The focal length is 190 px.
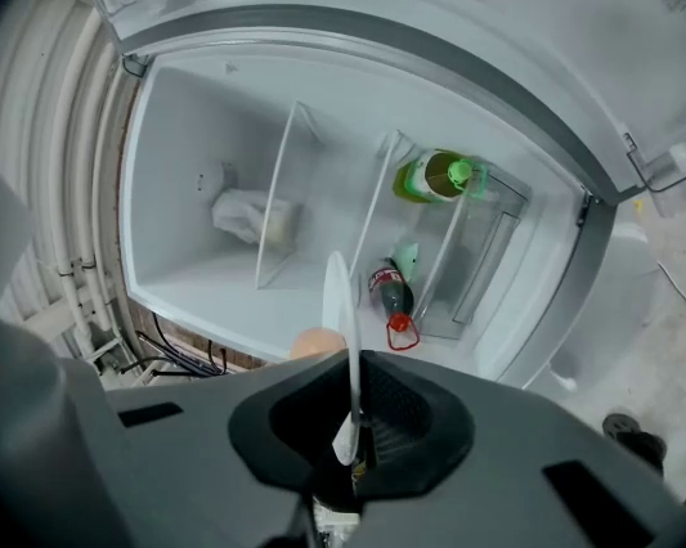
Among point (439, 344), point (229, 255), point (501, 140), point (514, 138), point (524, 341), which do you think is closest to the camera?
point (514, 138)

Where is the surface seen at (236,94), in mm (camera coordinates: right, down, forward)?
(-236, -366, 288)

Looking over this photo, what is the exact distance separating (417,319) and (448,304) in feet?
0.266

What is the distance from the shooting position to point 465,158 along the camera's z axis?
280mm

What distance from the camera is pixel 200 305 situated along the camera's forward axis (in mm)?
344

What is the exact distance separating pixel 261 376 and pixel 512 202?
1.581 feet

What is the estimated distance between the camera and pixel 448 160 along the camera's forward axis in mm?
296

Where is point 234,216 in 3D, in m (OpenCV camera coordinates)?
(-0.284, -0.144, 0.467)

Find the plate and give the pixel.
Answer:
(337, 308)

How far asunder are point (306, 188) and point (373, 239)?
0.941 feet

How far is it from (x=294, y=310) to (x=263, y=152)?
0.539 metres

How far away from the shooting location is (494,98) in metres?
0.115

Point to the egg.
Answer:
[315, 346]

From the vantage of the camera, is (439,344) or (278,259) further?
(278,259)

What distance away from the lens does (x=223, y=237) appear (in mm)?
555

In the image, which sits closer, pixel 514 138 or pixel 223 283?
pixel 514 138

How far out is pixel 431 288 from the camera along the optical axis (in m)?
0.407

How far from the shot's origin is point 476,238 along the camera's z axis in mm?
349

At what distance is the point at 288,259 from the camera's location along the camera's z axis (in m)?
0.652
